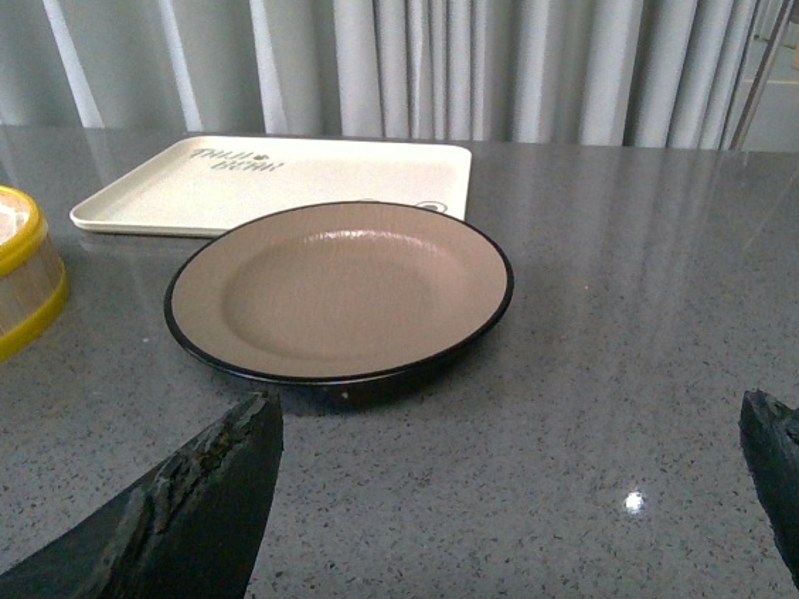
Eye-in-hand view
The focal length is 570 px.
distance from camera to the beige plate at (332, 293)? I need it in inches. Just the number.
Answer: 15.6
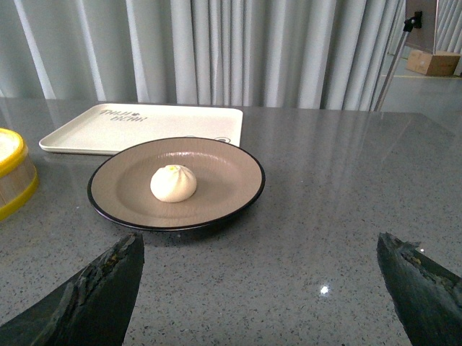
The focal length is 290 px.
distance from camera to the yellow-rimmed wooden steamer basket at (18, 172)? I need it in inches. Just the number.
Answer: 14.8
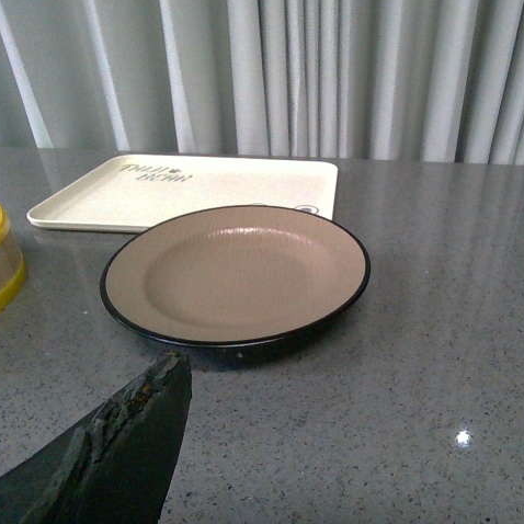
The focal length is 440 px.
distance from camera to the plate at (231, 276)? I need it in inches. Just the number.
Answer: 15.6
